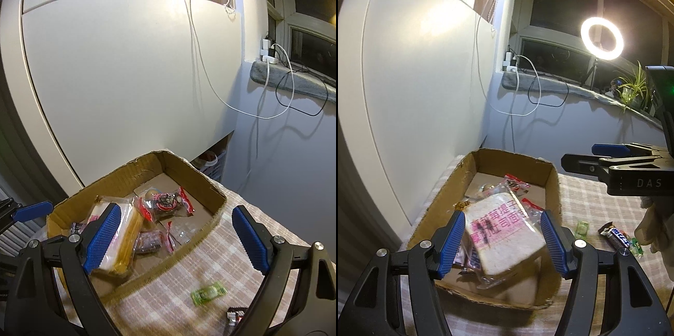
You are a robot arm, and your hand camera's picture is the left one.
Could you check which is nearer to the camera, the checked woven cloth near x=163, y=297 or point x=81, y=203?
[A] the checked woven cloth near x=163, y=297 [B] point x=81, y=203
[A]
closer to camera: point x=282, y=64 or the white cabinet near x=122, y=90?
[A] point x=282, y=64 [B] the white cabinet near x=122, y=90
[B]
is point x=172, y=34 closer than 560 mm to the camera
[A] Yes [B] No
[A]
Tell me how far into the scene point x=176, y=232 sits, measured from the camera.
[A] 110 mm [B] 240 mm
[B]
is point x=151, y=81 behind point x=88, y=240 depth-wise
[A] No [B] Yes
[B]
Using depth, how far is point x=176, y=232 from the white cabinet near x=122, y=90?
[A] 40 mm [B] 270 mm [C] 142 mm [D] 75 mm
[B]
Checking: how far is point x=304, y=122 from my camera right now?
[A] 2079 mm [B] 677 mm [C] 1187 mm [D] 386 mm
[D]
Judging from the image, how far is point x=282, y=64 from the checked woven cloth near x=163, y=297?
[A] 488 mm [B] 877 mm
[B]
